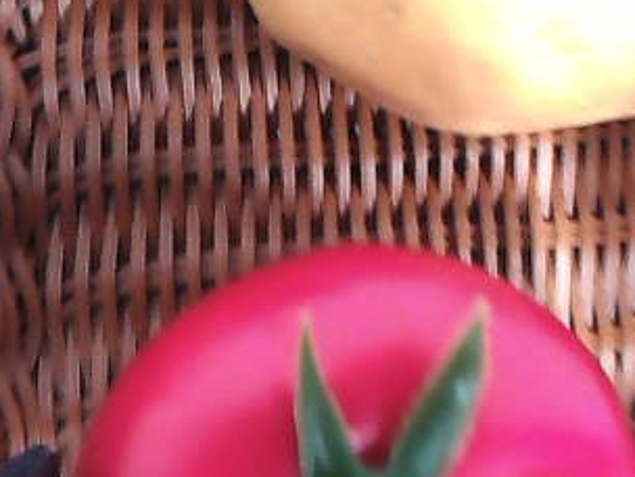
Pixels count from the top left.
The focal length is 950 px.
Operator: Tell me the distance from the camera to pixel column 128, row 63. [centimeters] Just the number.
Robot: 19.6
Operator: How much distance separates the camera from pixel column 138, row 176 (centimeters)? Just the number.
Robot: 19.6
Operator: What's the camera depth reading for pixel column 410, row 293 (centimeters)? Just the number.
Robot: 12.6
Operator: How far from the camera would you say pixel column 40, row 348 is (centimeters)? Just the number.
Robot: 19.5
Operator: What depth does the camera see pixel column 159, row 356 at (centimeters)? Just the number.
Robot: 12.5
Operator: Between pixel column 431, row 375 and pixel column 128, row 63, what's the distance (centimeters)? Just the number.
Robot: 10.7
